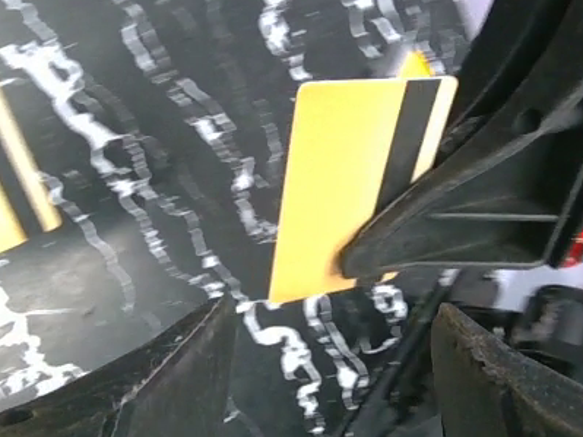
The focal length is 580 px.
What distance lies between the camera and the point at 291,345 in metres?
0.396

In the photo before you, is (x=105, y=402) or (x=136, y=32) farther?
(x=136, y=32)

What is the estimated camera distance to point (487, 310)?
507mm

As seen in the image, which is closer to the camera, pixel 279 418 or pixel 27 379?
pixel 27 379

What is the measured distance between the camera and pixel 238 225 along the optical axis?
14.46 inches

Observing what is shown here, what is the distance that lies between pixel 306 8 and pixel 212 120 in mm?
121

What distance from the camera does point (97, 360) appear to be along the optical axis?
0.302 m

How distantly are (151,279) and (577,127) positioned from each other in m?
0.232

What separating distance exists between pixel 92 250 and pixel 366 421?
0.855 feet

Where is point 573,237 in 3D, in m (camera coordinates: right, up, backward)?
(0.102, -0.007, -0.200)

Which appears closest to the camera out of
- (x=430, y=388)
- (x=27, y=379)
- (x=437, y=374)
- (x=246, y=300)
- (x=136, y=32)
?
(x=437, y=374)

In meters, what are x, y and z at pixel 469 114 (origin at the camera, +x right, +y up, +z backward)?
(0.061, 0.036, -0.193)

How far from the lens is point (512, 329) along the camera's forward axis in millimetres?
465

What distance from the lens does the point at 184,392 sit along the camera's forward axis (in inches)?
4.04

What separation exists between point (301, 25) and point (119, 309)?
0.231 meters

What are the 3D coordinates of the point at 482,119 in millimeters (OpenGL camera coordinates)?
(66, 34, -194)

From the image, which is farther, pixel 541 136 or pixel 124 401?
pixel 541 136

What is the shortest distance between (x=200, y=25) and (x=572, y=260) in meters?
0.251

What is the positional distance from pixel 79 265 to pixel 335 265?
0.156 m

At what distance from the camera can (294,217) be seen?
182 mm

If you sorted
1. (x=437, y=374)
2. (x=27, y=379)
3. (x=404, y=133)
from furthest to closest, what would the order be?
(x=27, y=379) → (x=404, y=133) → (x=437, y=374)

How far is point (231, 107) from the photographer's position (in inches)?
14.35

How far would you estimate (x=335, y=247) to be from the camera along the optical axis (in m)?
0.196
